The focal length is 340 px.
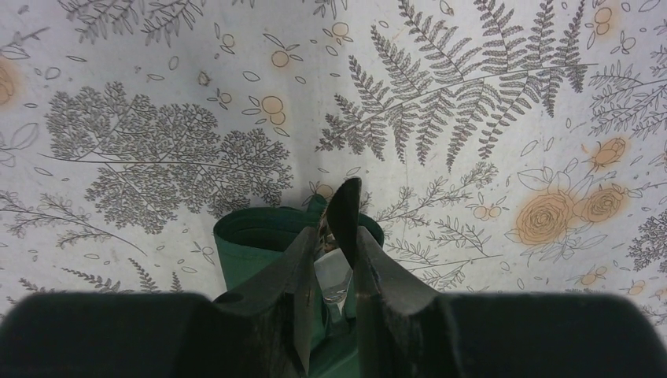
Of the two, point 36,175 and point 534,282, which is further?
point 534,282

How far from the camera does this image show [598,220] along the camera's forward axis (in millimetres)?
238

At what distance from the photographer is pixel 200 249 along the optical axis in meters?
0.220

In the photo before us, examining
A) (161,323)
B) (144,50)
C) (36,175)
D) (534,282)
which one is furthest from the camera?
(534,282)

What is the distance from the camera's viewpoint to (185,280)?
9.05 inches

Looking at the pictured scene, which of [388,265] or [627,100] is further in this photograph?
[627,100]

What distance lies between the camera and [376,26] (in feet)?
0.562

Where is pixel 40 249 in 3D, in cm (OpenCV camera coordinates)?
(-18.5, 3.5, 21.0)

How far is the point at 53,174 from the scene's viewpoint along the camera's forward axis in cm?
19.0

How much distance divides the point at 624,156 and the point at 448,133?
0.122 meters

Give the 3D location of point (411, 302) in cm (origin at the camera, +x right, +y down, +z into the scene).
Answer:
(1.6, 2.3, 7.1)

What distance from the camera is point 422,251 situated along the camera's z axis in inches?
9.30

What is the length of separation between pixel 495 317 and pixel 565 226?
0.828 ft

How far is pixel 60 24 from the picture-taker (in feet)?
0.522

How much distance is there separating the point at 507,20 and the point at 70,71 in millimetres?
224

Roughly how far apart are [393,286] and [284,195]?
13.6 centimetres

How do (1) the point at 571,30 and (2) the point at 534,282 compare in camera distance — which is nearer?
(1) the point at 571,30

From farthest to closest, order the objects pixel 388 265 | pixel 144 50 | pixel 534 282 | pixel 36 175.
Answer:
pixel 534 282 > pixel 36 175 > pixel 144 50 > pixel 388 265

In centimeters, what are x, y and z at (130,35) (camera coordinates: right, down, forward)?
(-10.0, -7.7, 16.3)

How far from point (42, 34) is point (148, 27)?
0.161ft

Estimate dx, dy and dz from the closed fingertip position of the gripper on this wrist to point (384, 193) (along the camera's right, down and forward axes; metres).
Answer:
(0.030, -0.018, 0.064)

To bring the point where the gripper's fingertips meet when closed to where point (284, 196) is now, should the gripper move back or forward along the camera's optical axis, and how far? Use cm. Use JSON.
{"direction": "forward", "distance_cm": 5.9}

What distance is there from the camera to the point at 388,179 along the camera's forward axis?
0.688 feet

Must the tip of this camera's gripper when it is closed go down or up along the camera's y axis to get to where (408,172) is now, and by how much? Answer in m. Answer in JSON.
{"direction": "up", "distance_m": 0.031}

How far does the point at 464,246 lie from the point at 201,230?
0.177 metres

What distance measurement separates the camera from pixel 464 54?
0.593 ft

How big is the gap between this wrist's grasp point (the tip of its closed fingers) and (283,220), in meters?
0.059
